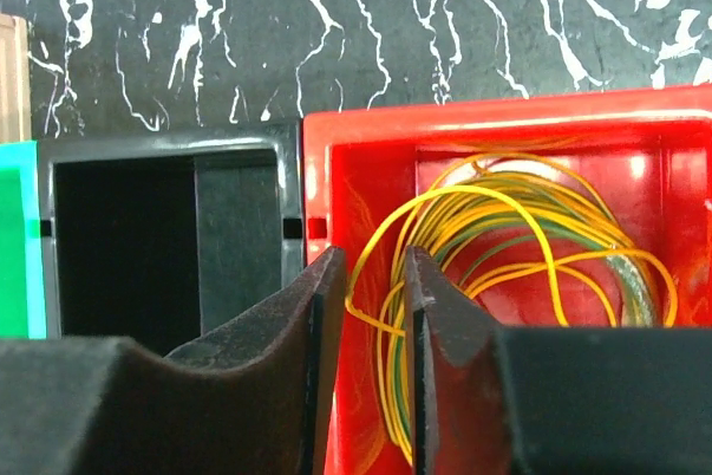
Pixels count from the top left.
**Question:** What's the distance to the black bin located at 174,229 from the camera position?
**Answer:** 10.0 in.

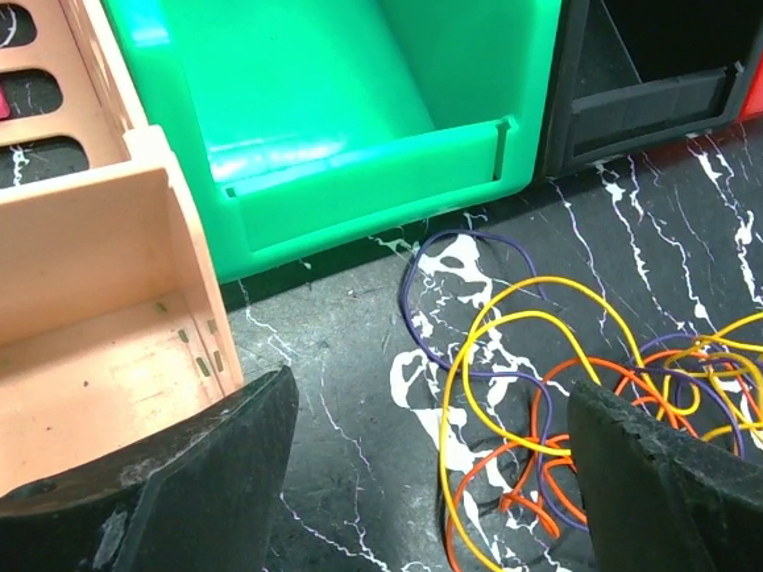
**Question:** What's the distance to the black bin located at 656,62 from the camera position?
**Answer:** 10.7 in.

